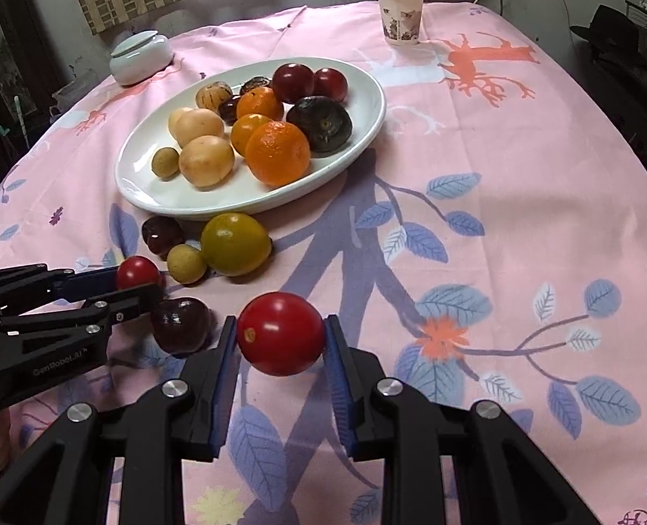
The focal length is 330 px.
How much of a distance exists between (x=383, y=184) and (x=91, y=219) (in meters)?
0.273

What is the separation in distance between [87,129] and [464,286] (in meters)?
0.574

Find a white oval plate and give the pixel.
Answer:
[364, 128]

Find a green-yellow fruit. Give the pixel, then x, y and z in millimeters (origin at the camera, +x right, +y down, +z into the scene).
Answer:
[236, 243], at (-50, -10, 185)

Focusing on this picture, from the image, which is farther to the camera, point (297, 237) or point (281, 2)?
point (281, 2)

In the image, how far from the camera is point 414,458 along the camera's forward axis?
56 mm

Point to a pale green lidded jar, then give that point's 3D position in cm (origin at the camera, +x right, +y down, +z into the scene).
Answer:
(141, 56), at (-33.7, -39.3, 46.7)

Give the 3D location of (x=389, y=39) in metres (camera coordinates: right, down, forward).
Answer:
(0.107, -0.324, 0.401)

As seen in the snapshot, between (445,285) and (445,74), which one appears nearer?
(445,285)

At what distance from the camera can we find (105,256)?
0.760 feet

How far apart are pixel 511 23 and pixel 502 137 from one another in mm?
1052

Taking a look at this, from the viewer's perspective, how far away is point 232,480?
0.132 meters

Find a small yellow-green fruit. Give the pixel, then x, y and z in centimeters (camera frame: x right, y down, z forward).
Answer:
(187,263), at (-8.4, 0.1, 19.4)

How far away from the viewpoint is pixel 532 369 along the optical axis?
0.138 metres

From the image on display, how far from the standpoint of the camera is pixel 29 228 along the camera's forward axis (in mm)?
281

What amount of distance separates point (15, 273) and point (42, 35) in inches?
71.45

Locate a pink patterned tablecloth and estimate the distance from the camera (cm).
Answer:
(530,187), 20.0 cm

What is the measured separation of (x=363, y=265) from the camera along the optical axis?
0.647ft

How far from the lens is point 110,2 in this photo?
79.2cm

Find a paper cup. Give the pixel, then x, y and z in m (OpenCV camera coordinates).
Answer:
(400, 16), at (0.119, -0.336, 0.359)

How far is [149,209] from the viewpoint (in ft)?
0.677

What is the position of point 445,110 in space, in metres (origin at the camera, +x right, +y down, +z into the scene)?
(0.118, -0.139, 0.274)

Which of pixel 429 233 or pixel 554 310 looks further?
pixel 429 233
